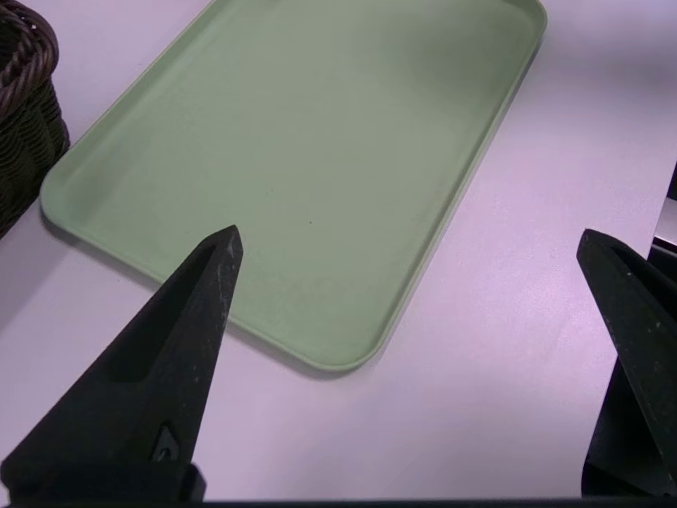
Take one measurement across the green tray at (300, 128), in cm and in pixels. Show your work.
True size: about 27.3 cm
Opposite edges: (167, 50), (457, 200)
Apparent size = sqrt((457 - 167)^2 + (200 - 50)^2) = 326 px
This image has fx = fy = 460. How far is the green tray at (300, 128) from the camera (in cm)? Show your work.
Depth = focal length * true size / apparent size = 460 * 27.3 / 326 = 38.5 cm
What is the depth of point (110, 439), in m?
0.064
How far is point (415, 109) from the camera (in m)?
0.376
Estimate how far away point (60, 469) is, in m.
0.060
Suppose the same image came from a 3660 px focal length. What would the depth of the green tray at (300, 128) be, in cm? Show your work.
Depth = focal length * true size / apparent size = 3660 * 27.3 / 326 = 306.5 cm
